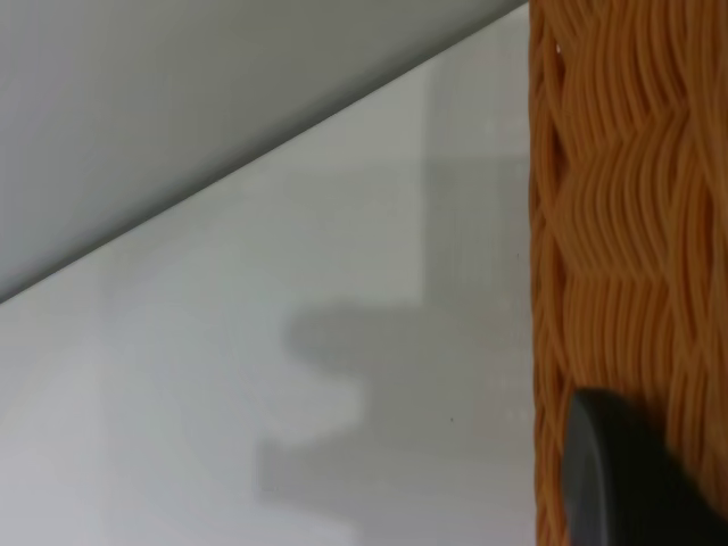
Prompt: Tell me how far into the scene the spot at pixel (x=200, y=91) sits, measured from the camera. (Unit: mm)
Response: The camera is 299 millimetres from the spot at pixel (x=200, y=91).

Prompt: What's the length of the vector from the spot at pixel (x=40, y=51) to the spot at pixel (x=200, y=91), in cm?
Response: The distance is about 7.0 centimetres.

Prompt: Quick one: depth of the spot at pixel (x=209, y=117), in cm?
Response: The camera is 31.8 centimetres from the spot at pixel (x=209, y=117).

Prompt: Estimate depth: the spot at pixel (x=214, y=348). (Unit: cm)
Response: 32.9 centimetres.

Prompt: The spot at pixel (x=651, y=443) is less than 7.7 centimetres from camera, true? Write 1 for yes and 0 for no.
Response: 0

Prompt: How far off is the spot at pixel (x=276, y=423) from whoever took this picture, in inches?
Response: Roughly 12.7 inches.

